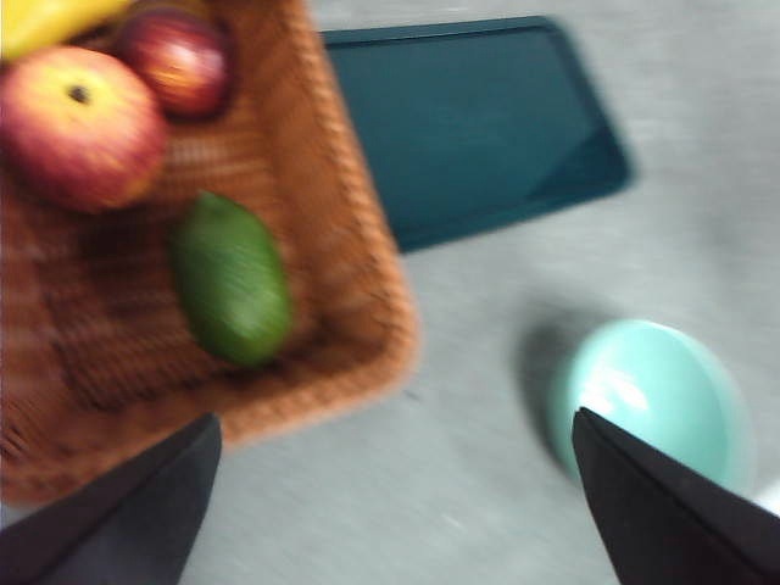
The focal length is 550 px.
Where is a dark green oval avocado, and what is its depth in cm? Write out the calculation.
Pixel: (230, 280)
Opposite edges: (201, 193), (258, 365)
Apparent size = √((258 - 201)² + (365 - 193)²) = 181 px
Physical size ≈ 8.9 cm
Depth = focal length × physical size / apparent size = 550 × 8.9 / 181 = 27.0 cm
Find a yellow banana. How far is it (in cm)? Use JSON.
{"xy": [49, 18], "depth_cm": 27.0}
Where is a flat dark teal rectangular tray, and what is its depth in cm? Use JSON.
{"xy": [471, 122], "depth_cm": 41.0}
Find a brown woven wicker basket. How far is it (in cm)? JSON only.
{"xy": [355, 268], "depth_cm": 29.6}
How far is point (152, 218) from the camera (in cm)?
30.4
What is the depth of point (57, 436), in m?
0.239
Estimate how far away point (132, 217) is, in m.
0.300
